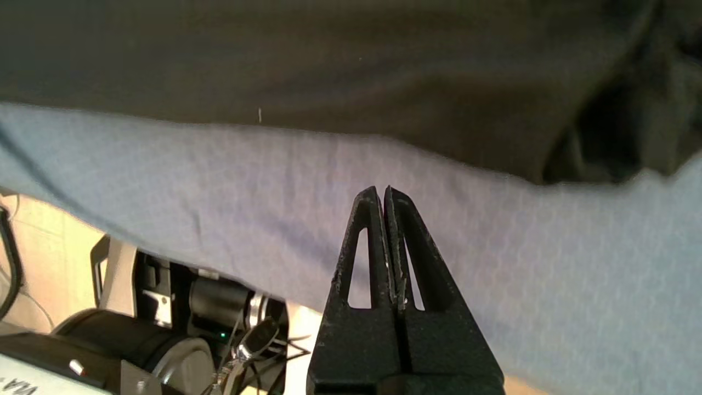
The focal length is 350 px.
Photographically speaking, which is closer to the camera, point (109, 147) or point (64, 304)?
point (109, 147)

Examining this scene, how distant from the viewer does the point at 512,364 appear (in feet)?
0.53

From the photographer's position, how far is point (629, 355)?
14.5cm

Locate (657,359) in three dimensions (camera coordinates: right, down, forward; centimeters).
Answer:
(12.5, 6.6, 14.2)

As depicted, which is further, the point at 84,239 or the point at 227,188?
the point at 84,239

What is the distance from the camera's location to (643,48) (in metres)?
0.11

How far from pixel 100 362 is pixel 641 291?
0.46m

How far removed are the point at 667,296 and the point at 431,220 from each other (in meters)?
0.09

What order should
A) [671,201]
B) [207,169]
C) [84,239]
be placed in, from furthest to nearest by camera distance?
[84,239]
[207,169]
[671,201]

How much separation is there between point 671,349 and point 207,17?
0.749 ft

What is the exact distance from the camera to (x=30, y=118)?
0.20m

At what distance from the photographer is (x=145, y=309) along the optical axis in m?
0.68

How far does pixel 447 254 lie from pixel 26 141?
24.4cm

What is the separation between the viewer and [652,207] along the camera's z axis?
127mm

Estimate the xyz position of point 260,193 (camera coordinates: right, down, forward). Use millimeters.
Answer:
(-44, -2, 173)

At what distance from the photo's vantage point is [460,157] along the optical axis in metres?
0.14

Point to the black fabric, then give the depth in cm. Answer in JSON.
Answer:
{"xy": [329, 55], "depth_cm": 13.8}

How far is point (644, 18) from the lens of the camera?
10.8 cm
